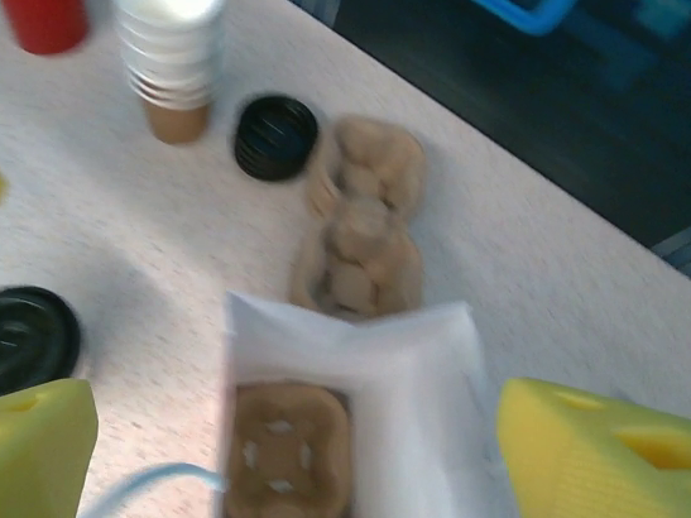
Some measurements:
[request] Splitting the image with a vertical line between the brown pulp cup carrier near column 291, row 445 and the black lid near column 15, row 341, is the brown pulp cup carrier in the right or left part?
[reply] right
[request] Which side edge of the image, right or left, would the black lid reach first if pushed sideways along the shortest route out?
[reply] left
